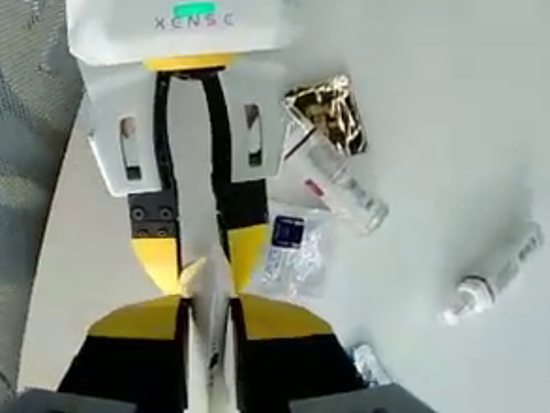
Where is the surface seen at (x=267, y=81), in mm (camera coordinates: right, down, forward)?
(-3, -51, 156)

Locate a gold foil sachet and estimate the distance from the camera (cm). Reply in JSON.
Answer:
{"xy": [329, 109], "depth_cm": 29.7}

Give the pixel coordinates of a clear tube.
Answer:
(344, 184)

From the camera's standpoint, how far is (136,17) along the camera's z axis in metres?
0.077

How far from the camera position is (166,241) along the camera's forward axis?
0.174 metres

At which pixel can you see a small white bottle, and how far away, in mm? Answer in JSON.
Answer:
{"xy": [494, 275], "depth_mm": 287}

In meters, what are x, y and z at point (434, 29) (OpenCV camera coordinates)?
(0.156, -0.156, 0.324)

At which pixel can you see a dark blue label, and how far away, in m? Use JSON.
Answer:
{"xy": [288, 231], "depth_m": 0.285}

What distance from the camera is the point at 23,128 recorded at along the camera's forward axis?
27.6cm

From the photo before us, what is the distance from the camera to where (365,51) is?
0.309 m

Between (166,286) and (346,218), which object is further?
(346,218)

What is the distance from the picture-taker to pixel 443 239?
31.0 centimetres

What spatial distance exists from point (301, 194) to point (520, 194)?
22.1cm

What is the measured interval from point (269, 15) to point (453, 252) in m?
0.286

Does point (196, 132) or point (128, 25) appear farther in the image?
point (196, 132)

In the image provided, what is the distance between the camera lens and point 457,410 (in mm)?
306

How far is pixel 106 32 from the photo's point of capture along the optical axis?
0.077 m

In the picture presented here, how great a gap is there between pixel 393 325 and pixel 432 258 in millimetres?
62

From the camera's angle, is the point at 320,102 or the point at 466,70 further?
the point at 466,70

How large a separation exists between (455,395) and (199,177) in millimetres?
297

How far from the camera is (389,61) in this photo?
1.025 ft
